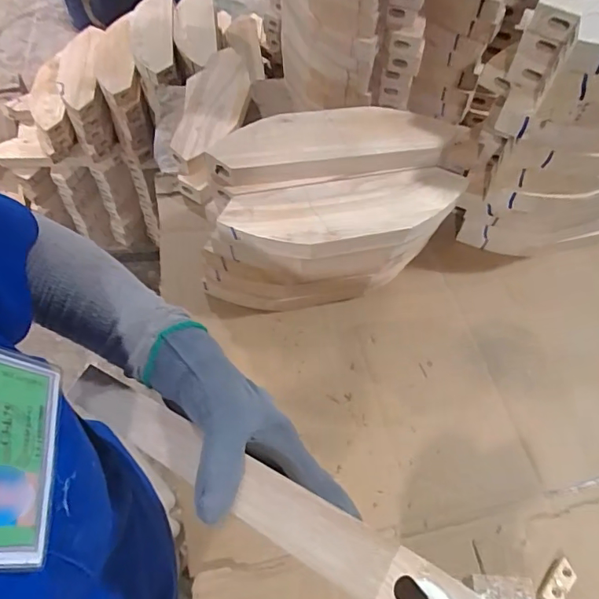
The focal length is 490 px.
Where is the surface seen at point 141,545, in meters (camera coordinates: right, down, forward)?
(-0.118, 0.183, 0.366)

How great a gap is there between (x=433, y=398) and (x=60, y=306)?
479 mm

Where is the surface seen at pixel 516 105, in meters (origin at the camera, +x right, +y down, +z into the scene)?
(0.270, -0.242, 0.614)

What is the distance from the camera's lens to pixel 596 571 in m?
0.558

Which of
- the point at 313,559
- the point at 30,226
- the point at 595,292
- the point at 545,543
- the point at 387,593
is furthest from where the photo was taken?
the point at 595,292

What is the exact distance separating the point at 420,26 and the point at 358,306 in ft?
1.503

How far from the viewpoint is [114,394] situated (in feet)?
1.188

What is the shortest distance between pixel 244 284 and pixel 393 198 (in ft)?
0.768

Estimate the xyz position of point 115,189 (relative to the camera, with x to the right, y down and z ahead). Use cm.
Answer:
(-50.9, -30.6, 136.5)

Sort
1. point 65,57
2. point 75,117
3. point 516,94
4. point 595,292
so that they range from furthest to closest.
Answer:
point 65,57 > point 75,117 > point 595,292 > point 516,94

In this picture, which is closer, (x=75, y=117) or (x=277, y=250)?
(x=277, y=250)

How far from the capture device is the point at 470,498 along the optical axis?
0.586 meters

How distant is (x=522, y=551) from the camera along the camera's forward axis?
1.825ft

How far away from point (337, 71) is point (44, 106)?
0.862 metres

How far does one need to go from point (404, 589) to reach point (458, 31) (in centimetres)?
84.1

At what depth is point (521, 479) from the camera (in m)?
0.608

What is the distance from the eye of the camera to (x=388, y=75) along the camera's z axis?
0.826m

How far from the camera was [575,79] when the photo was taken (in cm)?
55.3

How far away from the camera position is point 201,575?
1.763ft

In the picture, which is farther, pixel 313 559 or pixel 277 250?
pixel 277 250

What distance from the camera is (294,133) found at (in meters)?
0.661

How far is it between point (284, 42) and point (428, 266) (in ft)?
1.703
